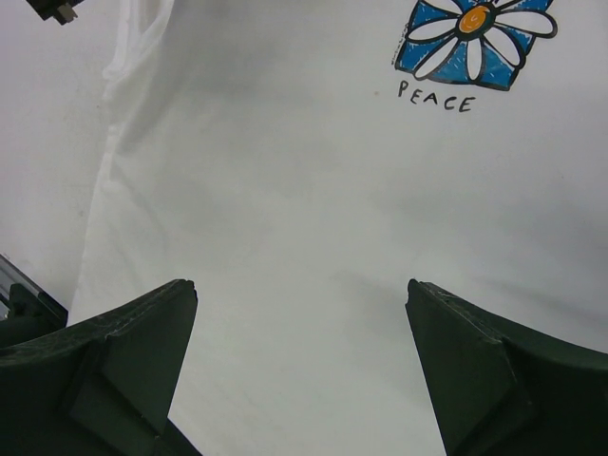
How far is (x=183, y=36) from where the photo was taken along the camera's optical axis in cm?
33.8

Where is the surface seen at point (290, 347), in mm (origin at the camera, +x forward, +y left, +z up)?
(301, 9, -97)

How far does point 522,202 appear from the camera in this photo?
20.9 cm

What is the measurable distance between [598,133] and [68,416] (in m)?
0.245

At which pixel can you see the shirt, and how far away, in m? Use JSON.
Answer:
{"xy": [285, 190], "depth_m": 0.293}

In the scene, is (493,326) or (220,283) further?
(220,283)

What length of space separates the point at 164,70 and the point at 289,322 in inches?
10.34

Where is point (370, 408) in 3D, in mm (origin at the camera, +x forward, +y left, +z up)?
(268, -49, -131)

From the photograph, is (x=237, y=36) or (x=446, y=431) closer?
(x=446, y=431)

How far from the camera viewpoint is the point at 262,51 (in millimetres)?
294

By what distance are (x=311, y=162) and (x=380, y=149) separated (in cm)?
5.4

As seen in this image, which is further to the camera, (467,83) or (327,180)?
(327,180)

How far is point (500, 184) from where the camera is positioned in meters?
0.215

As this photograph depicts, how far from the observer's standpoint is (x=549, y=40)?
0.197 meters

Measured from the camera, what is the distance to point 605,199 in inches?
7.46

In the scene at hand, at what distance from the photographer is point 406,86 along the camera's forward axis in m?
0.239

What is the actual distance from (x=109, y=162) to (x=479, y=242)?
381 millimetres

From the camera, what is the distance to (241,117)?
311 mm
